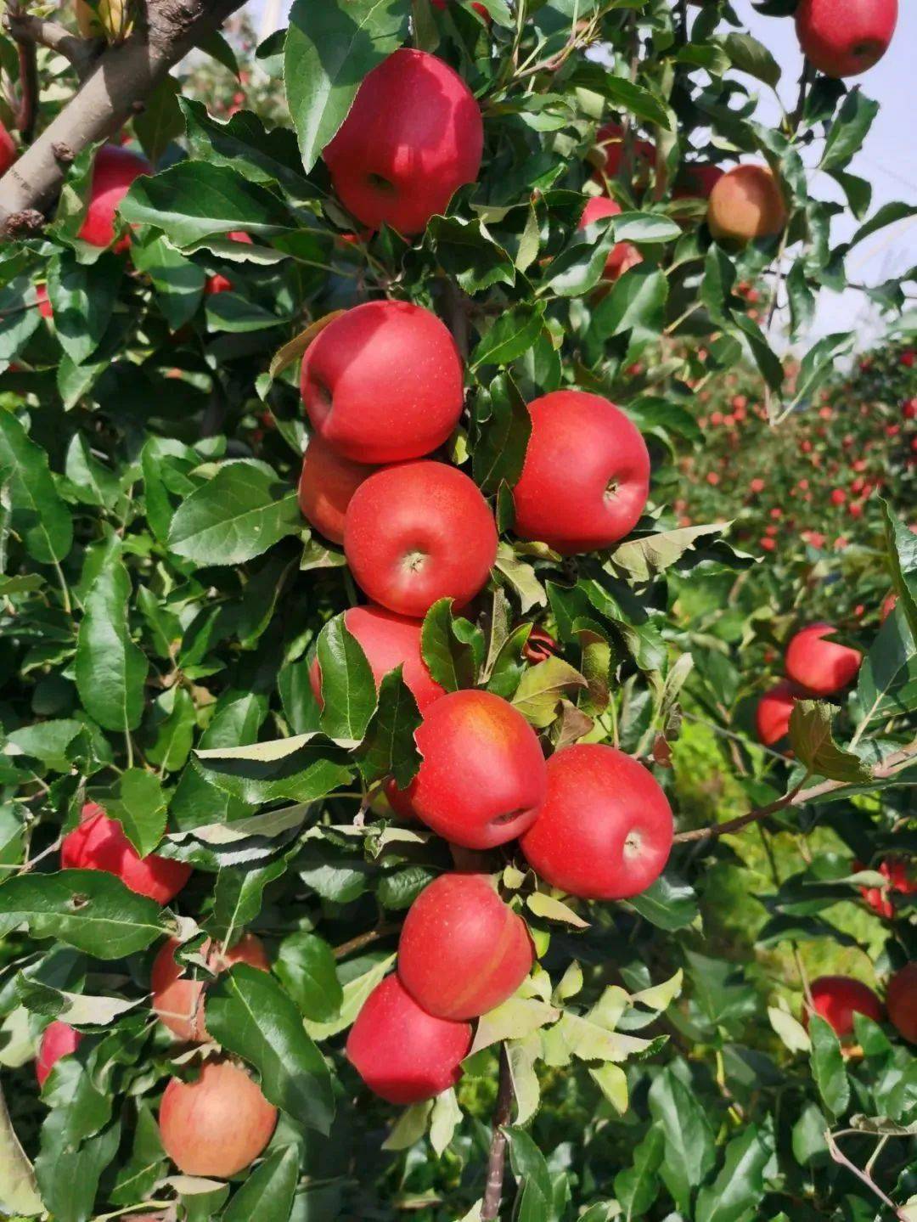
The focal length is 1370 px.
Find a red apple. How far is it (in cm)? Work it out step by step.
Location: (407, 143)
Edge pixels: (370, 226), (441, 60)
Span in the image = sqrt((441 - 370)**2 + (226 - 60)**2) = 181 px
Real span ~ 8.1 cm
Depth = focal length * real span / span in the image = 1370 * 8.1 / 181 = 61.3 cm
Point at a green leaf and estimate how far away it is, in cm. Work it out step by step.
Location: (204, 205)
Edge pixels: (123, 198), (295, 216)
Span in the image = sqrt((295 - 123)**2 + (216 - 198)**2) = 173 px
Real span ~ 7.9 cm
Depth = focal length * real span / span in the image = 1370 * 7.9 / 173 = 62.6 cm
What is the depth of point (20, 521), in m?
0.75
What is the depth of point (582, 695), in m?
0.66
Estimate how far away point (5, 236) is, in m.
0.72
